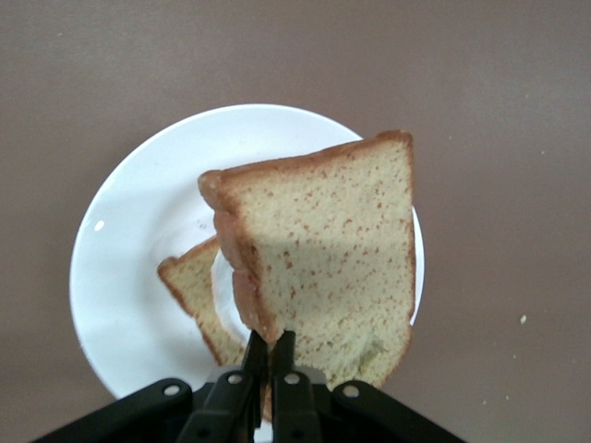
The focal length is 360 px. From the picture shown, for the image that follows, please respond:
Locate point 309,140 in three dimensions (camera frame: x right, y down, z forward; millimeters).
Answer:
(8, -52, 224)

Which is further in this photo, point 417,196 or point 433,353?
point 433,353

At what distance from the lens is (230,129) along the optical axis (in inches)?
8.27

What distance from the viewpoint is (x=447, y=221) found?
29.2cm

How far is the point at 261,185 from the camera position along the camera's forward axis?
0.142m

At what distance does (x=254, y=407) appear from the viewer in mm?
128

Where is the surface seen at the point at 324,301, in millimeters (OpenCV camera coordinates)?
(12, 36, 163)

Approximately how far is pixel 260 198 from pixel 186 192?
9.9 centimetres

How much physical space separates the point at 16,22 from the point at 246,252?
0.198 meters

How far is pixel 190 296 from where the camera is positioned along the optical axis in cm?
22.8

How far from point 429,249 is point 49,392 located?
29.7 centimetres

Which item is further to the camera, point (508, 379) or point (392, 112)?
point (508, 379)

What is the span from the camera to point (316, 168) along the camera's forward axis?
0.494 ft

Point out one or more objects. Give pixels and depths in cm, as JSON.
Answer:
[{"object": "plate", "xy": [129, 277], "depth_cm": 21.9}]

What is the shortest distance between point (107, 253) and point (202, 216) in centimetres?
6.1

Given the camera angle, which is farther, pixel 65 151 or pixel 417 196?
pixel 417 196

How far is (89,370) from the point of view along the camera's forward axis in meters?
0.244

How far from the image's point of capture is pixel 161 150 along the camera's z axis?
0.660 ft
